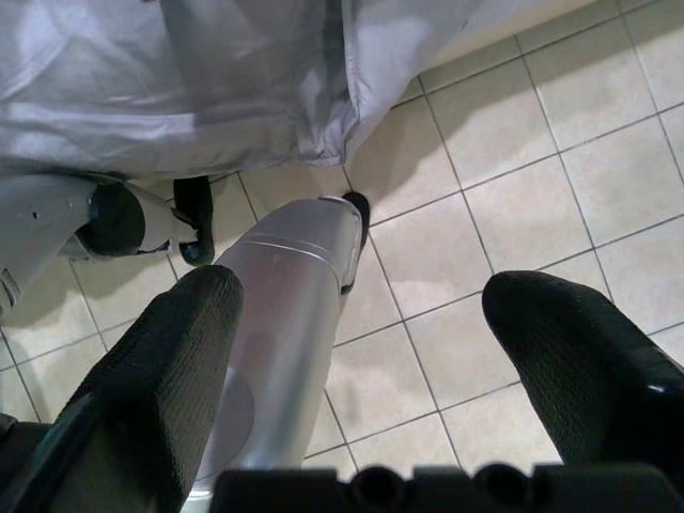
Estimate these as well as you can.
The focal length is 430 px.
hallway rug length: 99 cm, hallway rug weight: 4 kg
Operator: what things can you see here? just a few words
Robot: gripper fingers, grey fabric, robot arm parts, tiled floor
Operator: What is the distance between the camera and the surface at <436, 248> in centimeters? A rough figure will do. Don't use digits.
Robot: Seventy-three centimetres
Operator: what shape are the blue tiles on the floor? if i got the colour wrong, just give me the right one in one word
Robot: beige
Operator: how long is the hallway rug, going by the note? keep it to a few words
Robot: 99 cm
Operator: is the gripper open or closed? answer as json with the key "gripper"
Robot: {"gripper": "open"}
Operator: Need depth of the beige tiled floor at <534, 203> from the camera. Use centimeters. A rough figure will do. Don't use digits.
Robot: Seventy-two centimetres
